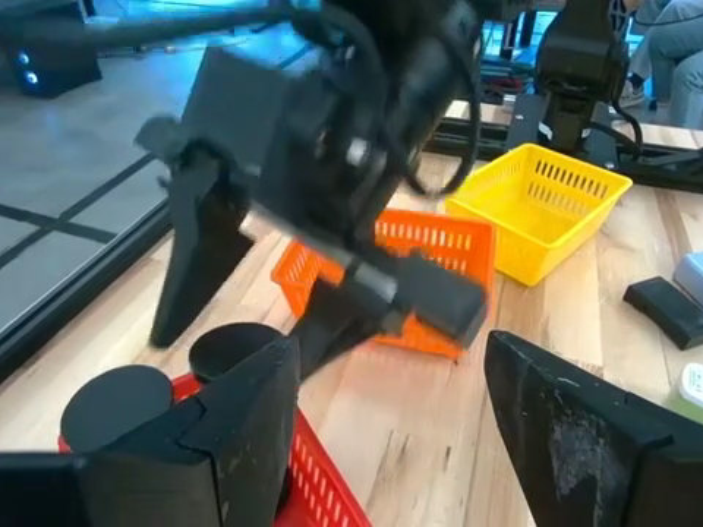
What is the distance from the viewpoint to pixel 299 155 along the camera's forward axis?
6.05 inches

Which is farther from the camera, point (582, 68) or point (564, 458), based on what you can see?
point (582, 68)

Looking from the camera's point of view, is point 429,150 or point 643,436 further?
point 429,150

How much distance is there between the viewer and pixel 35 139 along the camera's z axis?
2.632 m

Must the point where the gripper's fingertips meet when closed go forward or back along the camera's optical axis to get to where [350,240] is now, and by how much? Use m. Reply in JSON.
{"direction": "forward", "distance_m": 0.088}

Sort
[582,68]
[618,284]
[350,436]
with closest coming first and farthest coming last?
[350,436], [618,284], [582,68]

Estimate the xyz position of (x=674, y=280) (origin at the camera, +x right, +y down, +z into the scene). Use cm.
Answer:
(28.5, 1.5, 41.2)

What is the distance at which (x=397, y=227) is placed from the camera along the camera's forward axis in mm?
405

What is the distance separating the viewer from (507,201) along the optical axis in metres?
0.498

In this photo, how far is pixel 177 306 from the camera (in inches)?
8.78

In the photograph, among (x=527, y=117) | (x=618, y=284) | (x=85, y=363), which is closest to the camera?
(x=85, y=363)

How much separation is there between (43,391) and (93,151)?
2.573 meters

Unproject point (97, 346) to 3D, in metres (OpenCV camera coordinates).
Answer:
(-0.195, 0.063, 0.361)

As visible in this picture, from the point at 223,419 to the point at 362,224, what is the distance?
0.461 feet

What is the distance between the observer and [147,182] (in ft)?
7.395

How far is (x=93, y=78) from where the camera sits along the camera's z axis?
334.6 centimetres

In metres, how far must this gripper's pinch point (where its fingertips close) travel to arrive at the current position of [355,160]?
0.083

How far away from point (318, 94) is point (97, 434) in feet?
0.523

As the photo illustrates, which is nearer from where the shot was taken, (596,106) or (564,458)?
(564,458)

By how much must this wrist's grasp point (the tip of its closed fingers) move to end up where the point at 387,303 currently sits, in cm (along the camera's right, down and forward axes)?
(0.2, -0.6, 6.2)

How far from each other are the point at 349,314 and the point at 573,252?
0.327 metres

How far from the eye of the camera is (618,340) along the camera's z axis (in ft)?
1.184

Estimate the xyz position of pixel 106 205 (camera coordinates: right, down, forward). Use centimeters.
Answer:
(-108.7, -25.7, 209.8)

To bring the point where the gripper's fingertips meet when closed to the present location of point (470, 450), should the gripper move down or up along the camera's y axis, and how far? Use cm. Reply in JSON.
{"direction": "down", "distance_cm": 9.6}

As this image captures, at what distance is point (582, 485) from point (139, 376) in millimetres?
195

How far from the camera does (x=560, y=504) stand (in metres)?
0.075

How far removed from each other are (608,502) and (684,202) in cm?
56.2
